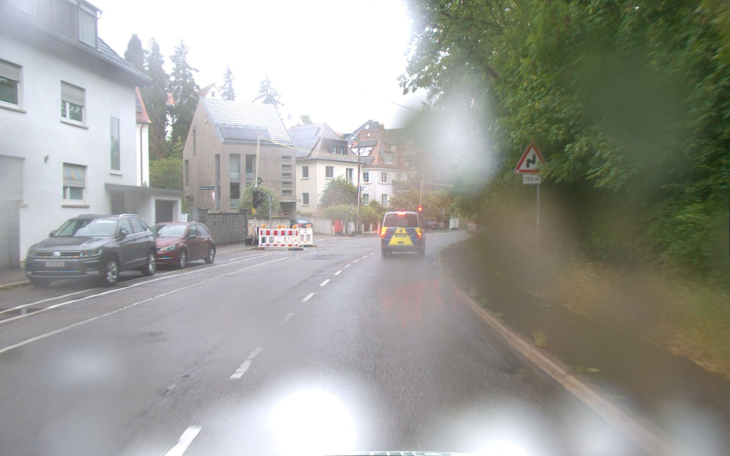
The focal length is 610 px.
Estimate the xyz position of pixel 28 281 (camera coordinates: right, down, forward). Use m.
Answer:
(-8.14, 1.29, 14.57)

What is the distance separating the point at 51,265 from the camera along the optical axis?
13.7m

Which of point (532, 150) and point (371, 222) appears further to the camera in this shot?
point (371, 222)

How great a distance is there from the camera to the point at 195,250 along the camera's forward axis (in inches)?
814

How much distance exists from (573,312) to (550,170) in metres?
4.88

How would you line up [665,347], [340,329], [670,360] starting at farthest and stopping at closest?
1. [340,329]
2. [665,347]
3. [670,360]

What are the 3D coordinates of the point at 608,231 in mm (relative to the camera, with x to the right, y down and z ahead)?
(5653, 164, 14601)

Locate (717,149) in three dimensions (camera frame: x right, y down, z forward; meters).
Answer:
(4.92, -1.01, 8.71)

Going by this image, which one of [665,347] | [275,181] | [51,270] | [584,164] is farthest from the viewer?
[275,181]

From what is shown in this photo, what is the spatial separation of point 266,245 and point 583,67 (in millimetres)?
24179

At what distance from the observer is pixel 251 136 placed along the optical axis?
60.7m

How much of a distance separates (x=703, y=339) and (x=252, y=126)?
58507 mm

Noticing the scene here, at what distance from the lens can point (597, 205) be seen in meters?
15.8

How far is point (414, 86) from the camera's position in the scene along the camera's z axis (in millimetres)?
23225

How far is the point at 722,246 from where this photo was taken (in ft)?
28.3

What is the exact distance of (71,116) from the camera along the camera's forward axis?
77.2ft

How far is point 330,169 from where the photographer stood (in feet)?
241

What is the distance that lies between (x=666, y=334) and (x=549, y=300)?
13.3 ft

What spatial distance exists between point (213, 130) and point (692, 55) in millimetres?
54984

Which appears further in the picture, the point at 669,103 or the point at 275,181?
the point at 275,181

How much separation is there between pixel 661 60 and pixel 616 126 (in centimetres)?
119

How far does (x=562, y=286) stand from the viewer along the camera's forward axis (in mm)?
11233

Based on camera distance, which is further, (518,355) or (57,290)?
(57,290)
